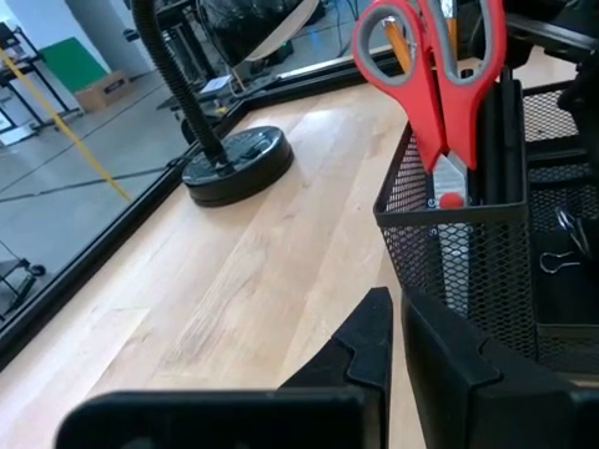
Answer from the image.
If the arm is centered on the red-handled scissors at pixel x=432, y=75 and needs to be centered on the binder clip at pixel x=560, y=260, does it move left or right in the camera view?
Right
Does the left side of the frame lie nearer to the binder clip at pixel x=560, y=260 than the right side does?
No
